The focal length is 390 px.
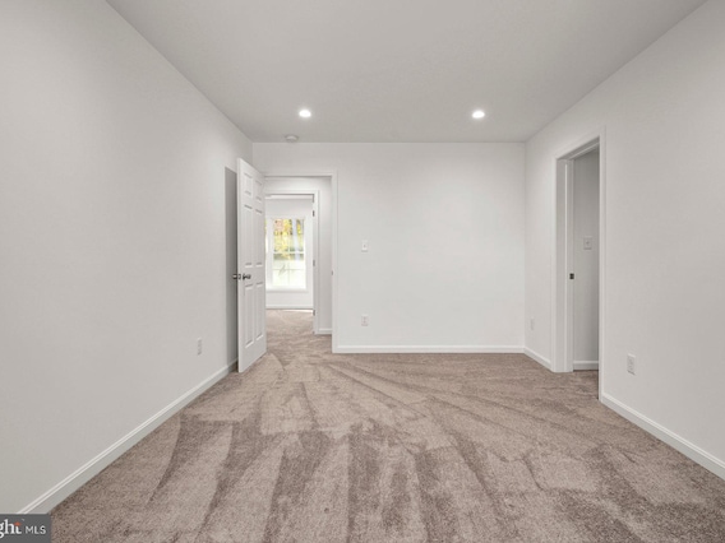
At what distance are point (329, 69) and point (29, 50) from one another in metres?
1.65

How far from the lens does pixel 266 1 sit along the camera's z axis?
79.7 inches

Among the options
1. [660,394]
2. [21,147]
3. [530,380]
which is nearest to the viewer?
[21,147]

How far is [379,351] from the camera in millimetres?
4473

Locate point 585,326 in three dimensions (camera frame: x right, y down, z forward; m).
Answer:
(2.13, 0.53, 3.71)

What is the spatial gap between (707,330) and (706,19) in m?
1.60

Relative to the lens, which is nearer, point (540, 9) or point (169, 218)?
point (540, 9)

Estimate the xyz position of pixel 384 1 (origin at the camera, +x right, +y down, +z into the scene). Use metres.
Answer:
(0.12, -1.37, 2.01)

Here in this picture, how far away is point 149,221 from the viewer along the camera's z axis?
2441mm

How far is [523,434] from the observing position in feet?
7.72

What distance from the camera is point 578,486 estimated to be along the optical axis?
1.79m

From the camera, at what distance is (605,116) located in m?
2.84

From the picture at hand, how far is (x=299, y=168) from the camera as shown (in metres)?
4.44

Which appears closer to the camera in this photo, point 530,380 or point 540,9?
point 540,9

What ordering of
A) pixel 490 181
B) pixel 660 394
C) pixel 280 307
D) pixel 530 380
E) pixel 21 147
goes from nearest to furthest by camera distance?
1. pixel 21 147
2. pixel 660 394
3. pixel 530 380
4. pixel 490 181
5. pixel 280 307

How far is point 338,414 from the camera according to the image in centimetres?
270

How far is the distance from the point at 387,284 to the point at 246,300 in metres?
1.54

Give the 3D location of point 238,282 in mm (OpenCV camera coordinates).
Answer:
(-1165, 103, 3729)

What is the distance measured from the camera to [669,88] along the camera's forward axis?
223 cm

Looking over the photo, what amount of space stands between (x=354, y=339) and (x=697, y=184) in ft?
10.9

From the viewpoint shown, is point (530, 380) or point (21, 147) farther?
point (530, 380)

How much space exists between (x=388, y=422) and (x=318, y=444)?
516mm

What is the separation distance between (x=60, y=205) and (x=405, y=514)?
77.8 inches
